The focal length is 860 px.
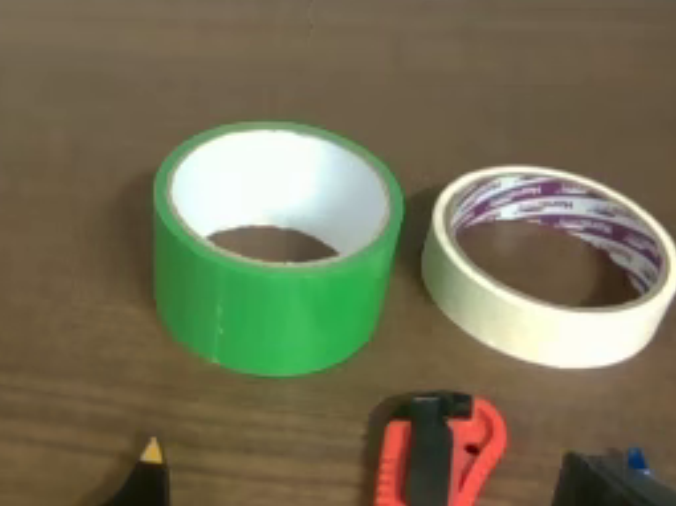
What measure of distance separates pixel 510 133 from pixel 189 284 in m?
0.221

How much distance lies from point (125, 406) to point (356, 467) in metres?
0.079

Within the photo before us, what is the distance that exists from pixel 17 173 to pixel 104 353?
120mm

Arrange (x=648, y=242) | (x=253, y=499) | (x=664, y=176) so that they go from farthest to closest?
(x=664, y=176), (x=648, y=242), (x=253, y=499)

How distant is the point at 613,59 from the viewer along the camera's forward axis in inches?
20.78

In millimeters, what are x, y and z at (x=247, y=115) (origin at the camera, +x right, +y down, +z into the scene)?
(-47, -71, 440)

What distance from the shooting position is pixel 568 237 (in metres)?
0.398

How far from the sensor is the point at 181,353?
31.5cm

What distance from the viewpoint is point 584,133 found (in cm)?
46.4

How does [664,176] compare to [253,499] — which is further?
[664,176]

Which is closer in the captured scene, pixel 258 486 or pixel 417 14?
pixel 258 486

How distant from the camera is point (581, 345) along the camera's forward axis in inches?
13.10

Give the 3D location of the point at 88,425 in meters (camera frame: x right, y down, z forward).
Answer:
(-0.084, 0.059, 0.286)

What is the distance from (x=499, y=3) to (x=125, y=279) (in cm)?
34.1

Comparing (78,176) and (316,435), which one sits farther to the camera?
(78,176)

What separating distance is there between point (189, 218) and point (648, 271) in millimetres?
178

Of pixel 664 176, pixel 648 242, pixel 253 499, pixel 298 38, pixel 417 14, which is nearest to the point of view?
pixel 253 499

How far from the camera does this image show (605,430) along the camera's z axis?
32.2 centimetres

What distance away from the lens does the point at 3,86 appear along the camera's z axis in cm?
43.2

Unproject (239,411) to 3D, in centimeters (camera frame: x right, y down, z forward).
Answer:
(-3.5, 5.4, 30.0)

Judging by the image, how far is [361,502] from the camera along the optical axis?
28.4 cm

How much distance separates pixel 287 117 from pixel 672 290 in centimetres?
19.2

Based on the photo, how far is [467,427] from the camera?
0.988 feet
